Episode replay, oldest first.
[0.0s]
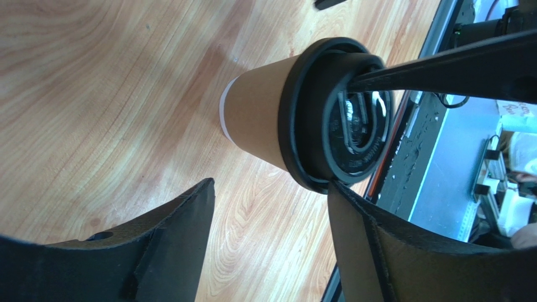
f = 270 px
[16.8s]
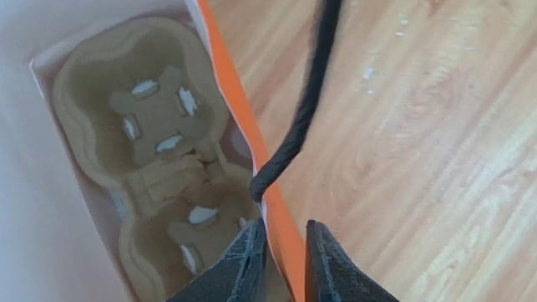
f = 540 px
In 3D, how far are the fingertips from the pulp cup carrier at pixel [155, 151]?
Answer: 22.9 centimetres.
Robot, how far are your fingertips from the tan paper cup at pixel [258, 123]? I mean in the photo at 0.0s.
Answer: 3.7 centimetres.
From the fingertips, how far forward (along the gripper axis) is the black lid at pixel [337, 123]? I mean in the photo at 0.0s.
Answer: 1.8 centimetres.
